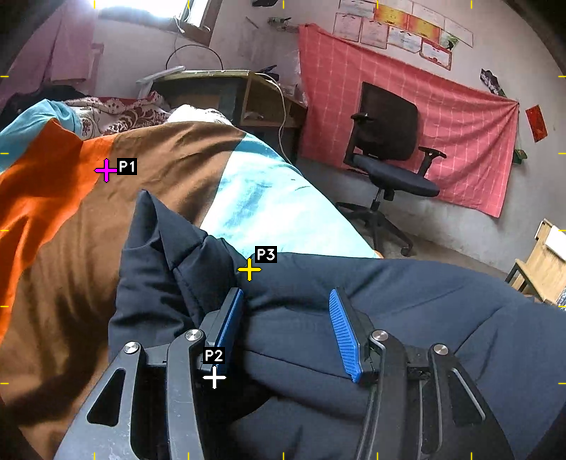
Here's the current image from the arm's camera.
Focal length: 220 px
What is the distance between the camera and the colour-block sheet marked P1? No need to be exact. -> 18 cm.
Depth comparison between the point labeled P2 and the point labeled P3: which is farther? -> The point labeled P3.
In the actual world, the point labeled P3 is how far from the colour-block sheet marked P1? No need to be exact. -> 22 cm.
